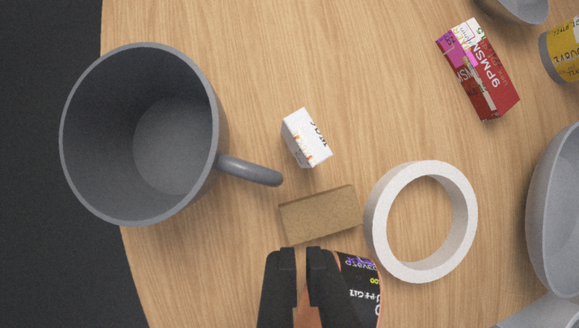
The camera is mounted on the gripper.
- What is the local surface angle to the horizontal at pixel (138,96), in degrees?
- 81°
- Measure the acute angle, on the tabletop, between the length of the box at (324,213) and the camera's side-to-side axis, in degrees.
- 16°
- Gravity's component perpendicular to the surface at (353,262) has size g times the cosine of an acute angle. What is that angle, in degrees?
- 76°
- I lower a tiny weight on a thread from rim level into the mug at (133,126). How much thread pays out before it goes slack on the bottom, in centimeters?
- 8.1 cm
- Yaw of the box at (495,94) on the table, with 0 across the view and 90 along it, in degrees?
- 58°
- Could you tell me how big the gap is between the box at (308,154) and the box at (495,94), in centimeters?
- 15.4 cm
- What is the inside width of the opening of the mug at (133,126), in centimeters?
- 9.3 cm
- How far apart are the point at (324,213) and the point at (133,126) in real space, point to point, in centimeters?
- 16.3 cm
